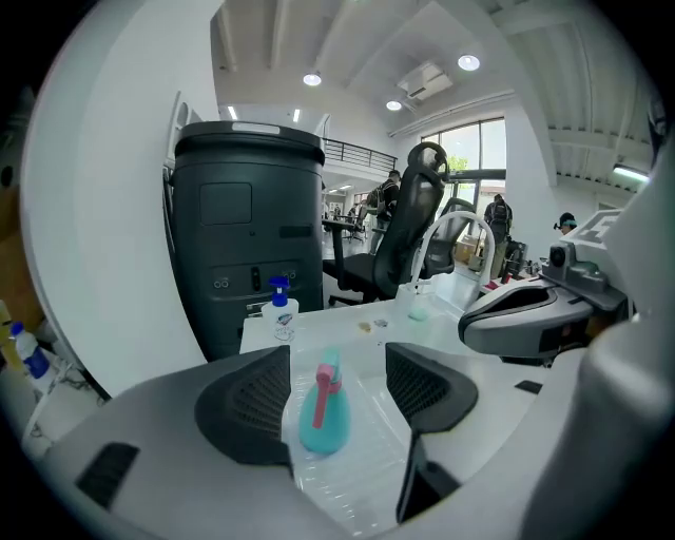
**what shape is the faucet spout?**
It's a tall curved arch, like an upside-down U.

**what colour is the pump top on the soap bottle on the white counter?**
Blue

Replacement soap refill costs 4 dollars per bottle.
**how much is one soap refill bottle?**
4 dollars

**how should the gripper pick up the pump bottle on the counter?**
Grip it gently around the body and keep it upright, without pressing the pump.

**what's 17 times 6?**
102

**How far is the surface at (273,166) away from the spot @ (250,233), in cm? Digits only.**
21.5

